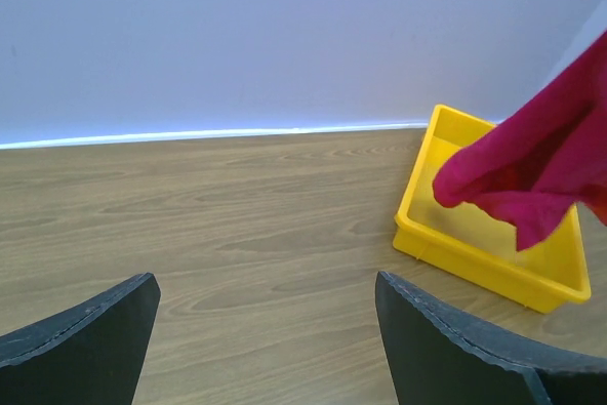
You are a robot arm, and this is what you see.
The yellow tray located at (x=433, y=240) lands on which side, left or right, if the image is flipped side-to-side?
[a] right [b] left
[b]
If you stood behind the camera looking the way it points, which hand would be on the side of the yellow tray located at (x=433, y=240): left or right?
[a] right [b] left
[a]
